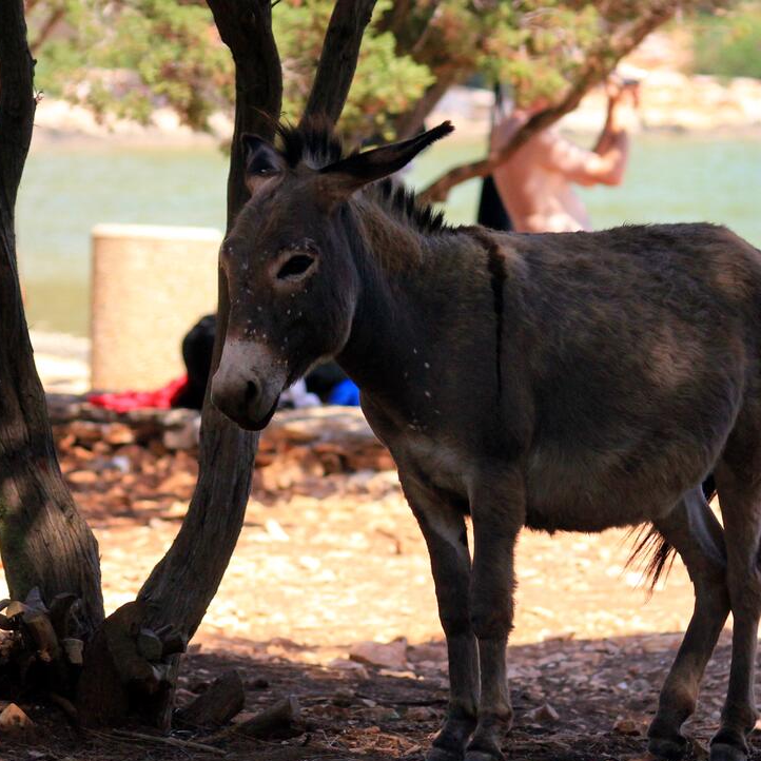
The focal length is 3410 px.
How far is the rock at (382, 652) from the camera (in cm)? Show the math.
Endpoints: (348, 656), (407, 653)
Physical size: about 26.8 cm
Size in pixels = sqrt((407 - 348)^2 + (656 - 653)^2) = 59 px
Distance from the camera = focal length * physical size / size in pixels = 3410 * 26.8 / 59 = 1548.9 cm
